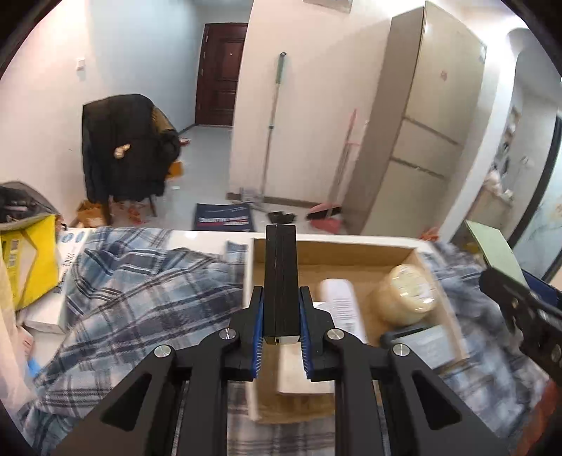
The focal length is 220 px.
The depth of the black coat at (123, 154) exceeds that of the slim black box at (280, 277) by 78.0 centimeters.
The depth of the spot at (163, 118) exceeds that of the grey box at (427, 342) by 80.3 centimeters.
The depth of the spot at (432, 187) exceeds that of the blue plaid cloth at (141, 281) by 93.0 centimeters.
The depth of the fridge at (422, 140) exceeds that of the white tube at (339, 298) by 71.6 centimeters.
